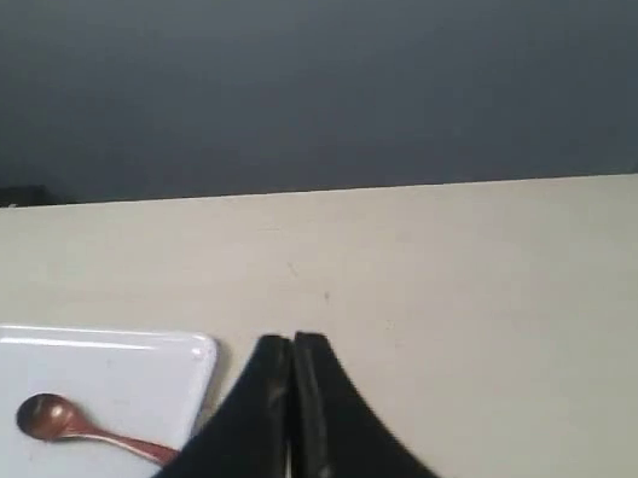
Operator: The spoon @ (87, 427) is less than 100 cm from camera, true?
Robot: yes
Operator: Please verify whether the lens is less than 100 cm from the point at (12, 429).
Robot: yes
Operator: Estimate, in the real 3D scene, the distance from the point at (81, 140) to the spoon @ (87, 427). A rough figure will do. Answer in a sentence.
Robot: That's roughly 60 cm.
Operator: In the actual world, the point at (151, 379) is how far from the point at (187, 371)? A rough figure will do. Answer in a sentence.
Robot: I get 3 cm.
